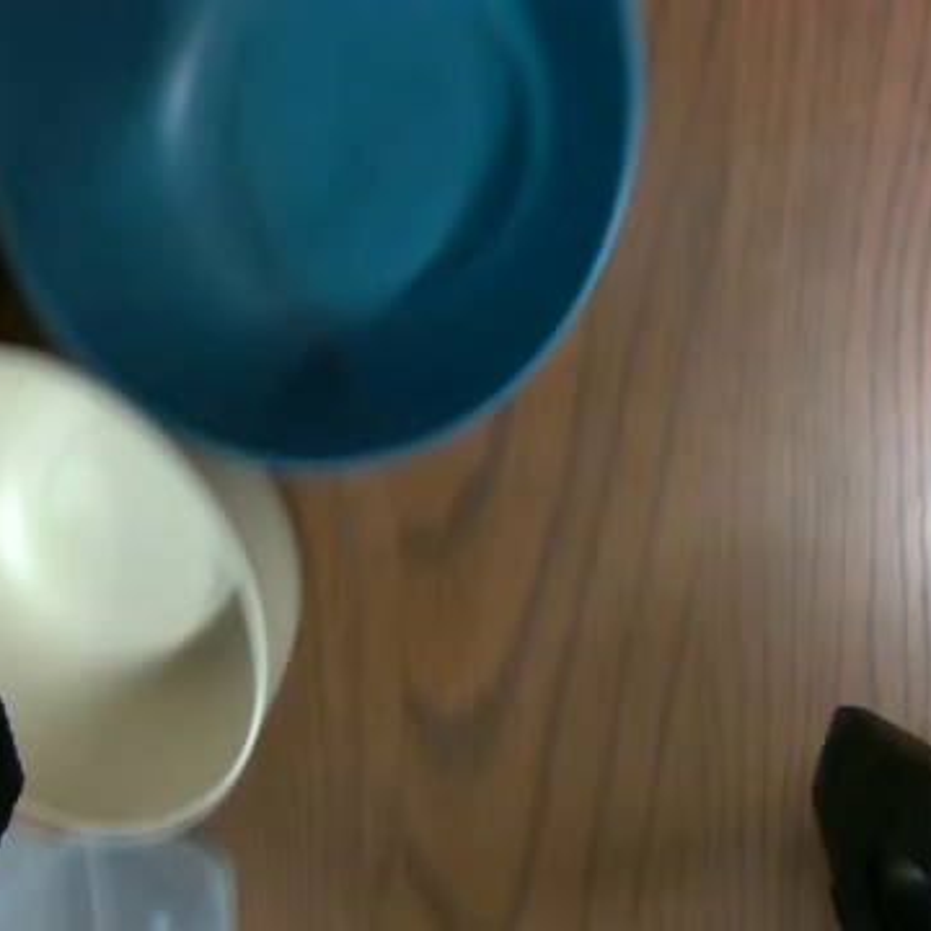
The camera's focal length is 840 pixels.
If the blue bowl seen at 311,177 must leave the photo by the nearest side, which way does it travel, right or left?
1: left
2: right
1

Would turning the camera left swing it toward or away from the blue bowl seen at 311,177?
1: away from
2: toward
2

